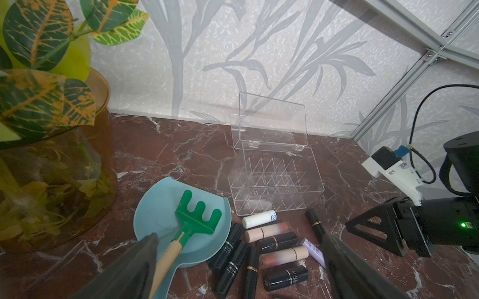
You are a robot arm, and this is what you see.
### Suppose the picture is reflected across a vertical line. Would the lilac tube then sit to the right or left of the blue dustpan?
a) left
b) right
a) left

### To separate the lilac tube from the blue dustpan by inserting the gripper between them, on which side of the lilac tube does it enter in the image, left or right?
a) right
b) left
b) left

